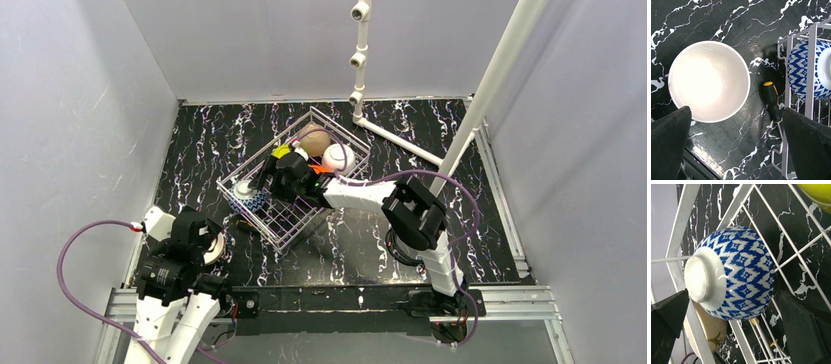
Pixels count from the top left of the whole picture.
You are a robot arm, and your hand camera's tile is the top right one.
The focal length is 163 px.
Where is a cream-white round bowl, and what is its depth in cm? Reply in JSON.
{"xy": [709, 81], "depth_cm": 28.2}
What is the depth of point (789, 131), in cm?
13.0
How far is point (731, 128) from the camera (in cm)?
30.9
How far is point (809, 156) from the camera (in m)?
0.094
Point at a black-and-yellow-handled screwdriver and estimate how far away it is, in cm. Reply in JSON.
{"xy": [772, 98], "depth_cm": 31.1}
